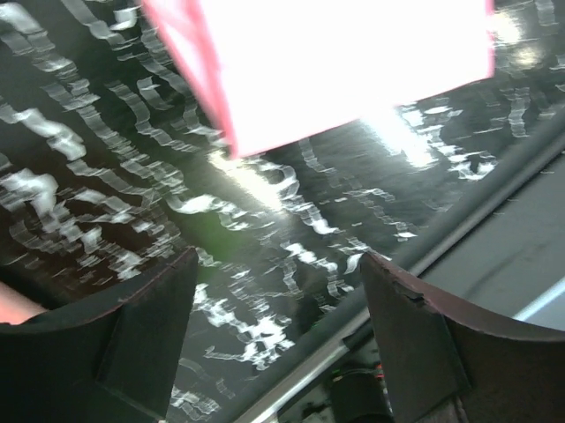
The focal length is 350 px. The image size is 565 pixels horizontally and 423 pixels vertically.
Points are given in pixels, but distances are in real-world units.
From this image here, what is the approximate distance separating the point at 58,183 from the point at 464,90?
0.354 meters

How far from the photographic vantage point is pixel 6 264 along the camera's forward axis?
31.7 centimetres

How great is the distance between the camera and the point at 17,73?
10.25 inches

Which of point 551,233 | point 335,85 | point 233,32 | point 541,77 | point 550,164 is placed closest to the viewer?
point 233,32

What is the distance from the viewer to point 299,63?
0.251 m

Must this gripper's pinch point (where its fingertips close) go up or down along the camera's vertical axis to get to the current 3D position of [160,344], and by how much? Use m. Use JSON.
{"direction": "down", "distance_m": 0.020}

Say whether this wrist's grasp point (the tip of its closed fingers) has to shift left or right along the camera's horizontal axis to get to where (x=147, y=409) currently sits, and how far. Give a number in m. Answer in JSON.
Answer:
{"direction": "left", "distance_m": 0.036}

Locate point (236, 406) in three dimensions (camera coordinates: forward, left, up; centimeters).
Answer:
(40.3, 5.6, -22.7)

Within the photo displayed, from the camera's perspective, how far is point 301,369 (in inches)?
15.03

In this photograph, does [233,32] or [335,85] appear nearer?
[233,32]

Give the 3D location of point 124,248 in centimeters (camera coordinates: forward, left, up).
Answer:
(31.9, 14.9, -3.1)

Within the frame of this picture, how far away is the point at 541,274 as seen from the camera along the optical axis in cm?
35.3

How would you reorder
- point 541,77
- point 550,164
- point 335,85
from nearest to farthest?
point 335,85
point 541,77
point 550,164

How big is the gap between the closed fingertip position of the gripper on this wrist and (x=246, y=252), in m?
0.183

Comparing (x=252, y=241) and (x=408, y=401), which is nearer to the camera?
(x=408, y=401)

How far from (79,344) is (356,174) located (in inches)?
10.66

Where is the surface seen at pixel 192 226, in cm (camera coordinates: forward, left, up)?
(31.5, 8.3, -1.0)

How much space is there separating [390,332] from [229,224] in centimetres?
22.4

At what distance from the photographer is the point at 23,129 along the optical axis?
275 mm

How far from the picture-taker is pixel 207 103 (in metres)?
0.275

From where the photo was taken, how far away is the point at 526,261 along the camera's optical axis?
347 mm

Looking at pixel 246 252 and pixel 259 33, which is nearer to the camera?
pixel 259 33

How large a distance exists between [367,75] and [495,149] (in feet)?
0.467

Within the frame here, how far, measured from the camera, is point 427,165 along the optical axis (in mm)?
307

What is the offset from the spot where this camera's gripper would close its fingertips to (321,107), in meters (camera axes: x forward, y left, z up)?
(0.120, -0.032, 0.104)

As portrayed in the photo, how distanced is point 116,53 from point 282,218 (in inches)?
7.39

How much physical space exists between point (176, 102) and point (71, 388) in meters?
0.249
